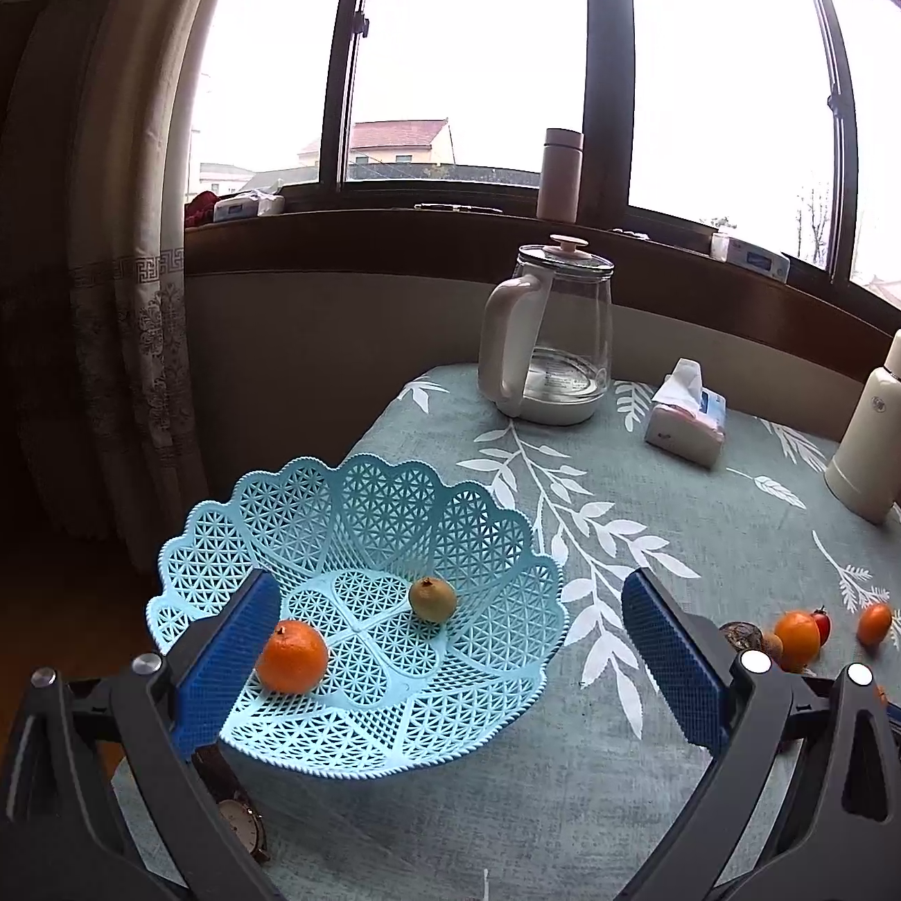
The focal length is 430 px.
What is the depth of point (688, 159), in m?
0.58
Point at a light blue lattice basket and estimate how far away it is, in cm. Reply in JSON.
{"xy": [411, 692], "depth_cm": 20.2}
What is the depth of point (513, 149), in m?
0.66
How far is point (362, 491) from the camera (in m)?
0.29
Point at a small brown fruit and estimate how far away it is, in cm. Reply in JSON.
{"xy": [430, 595], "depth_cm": 24.0}
